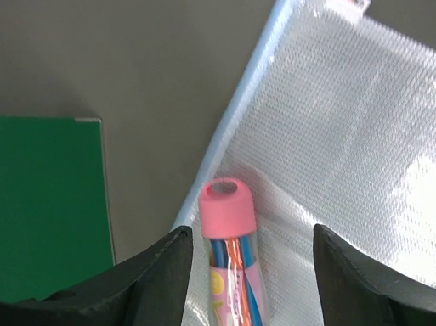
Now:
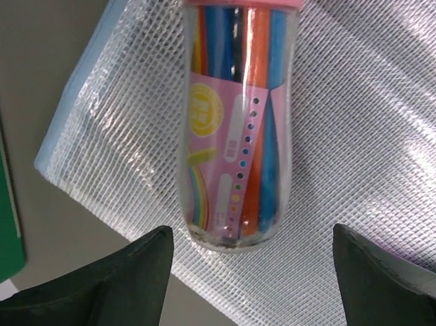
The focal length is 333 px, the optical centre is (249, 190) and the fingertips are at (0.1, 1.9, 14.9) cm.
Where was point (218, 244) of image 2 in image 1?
out of view
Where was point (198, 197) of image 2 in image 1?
[218, 325]
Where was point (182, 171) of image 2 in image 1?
[210, 312]
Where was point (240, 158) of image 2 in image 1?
[234, 304]
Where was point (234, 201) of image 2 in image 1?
out of view
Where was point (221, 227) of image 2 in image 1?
out of view
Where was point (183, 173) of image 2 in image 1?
[210, 314]
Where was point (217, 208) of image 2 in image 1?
out of view
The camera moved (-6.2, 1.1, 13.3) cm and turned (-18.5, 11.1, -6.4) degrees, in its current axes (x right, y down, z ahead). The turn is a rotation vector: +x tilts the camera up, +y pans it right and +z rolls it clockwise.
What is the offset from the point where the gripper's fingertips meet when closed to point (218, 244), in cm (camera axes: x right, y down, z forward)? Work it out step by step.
Same point in image 1: out of view, so can't triangulate
Estimated depth ≈ 13.9 cm
Right of the camera = (x - centre x) × depth / focal length = (218 - 249) × 13.9 / 333 = -1.3 cm
Down from the camera = (y - centre y) × depth / focal length = (244 - 190) × 13.9 / 333 = 2.3 cm
From the fingertips = (right, down, depth) - fingertips = (-1.3, 2.3, 13.9) - (0.1, 1.9, 14.9) = (-1.4, 0.4, -1.0) cm
Between the fingers? yes
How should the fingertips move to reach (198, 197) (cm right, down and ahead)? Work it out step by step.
Same point in image 1: (218, 325)
Lens distortion: small
Corrected for the turn = (218, 325) rotated by (18.5, -11.1, 6.4) degrees = (146, 206)
Disparity in x = 146 - 198 = -52 px
Pixels from centre = 146 - 249 = -103 px
Depth = (focal length × move right - pixels from centre × move ahead) / disparity = (333 × (-6.2) - (-103) × 13.3) / (-52) = (-2064.6 - (-1369.9)) / (-52) = -694.7 / (-52) = 13.4 cm
Right of the camera = (x - centre x) × depth / focal length = (198 - 249) × 13.4 / 333 = -2.1 cm
Down from the camera = (y - centre y) × depth / focal length = (197 - 190) × 13.4 / 333 = 0.3 cm
From the fingertips = (right, down, depth) - fingertips = (-2.1, 0.3, 13.4) - (0.1, 1.9, 14.9) = (-2.2, -1.6, -1.5) cm
Between the fingers? no
